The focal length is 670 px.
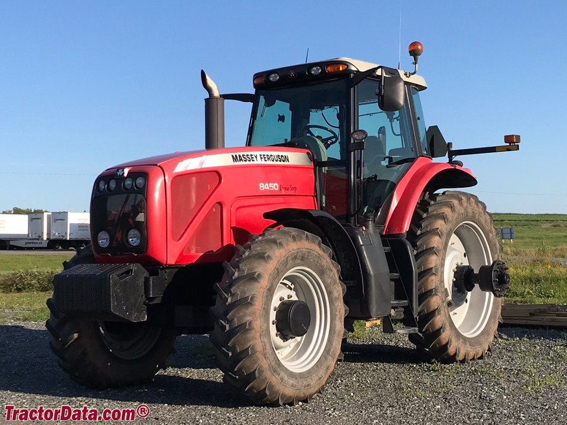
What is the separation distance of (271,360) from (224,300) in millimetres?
566

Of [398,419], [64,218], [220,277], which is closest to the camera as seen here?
[398,419]

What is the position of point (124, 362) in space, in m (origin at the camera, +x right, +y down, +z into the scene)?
(-1.32, 1.25, 5.61)

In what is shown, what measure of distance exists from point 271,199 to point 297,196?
327mm

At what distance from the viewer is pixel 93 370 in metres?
5.35

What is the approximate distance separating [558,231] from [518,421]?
219 ft

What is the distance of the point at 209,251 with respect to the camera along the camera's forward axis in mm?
5227

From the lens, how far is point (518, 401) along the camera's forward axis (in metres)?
4.92

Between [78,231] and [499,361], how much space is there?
46.3 metres

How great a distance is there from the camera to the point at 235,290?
446 cm

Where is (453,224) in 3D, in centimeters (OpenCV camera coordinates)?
(168, 12, 664)

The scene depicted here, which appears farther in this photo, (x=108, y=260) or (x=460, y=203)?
(x=460, y=203)

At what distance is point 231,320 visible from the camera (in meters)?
4.40

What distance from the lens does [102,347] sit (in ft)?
17.8

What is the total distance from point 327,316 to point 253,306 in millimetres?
985

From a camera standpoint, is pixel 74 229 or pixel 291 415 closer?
pixel 291 415

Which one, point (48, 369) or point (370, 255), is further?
point (48, 369)

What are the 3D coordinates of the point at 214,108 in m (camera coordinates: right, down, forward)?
(-0.62, -0.93, 6.02)

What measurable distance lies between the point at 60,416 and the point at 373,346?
3.92 meters

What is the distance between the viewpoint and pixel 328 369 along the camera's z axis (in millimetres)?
5133

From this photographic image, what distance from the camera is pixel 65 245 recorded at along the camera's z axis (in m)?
51.0

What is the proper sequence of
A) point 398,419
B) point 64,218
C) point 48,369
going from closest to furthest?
point 398,419, point 48,369, point 64,218

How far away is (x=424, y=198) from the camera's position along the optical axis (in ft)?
22.4
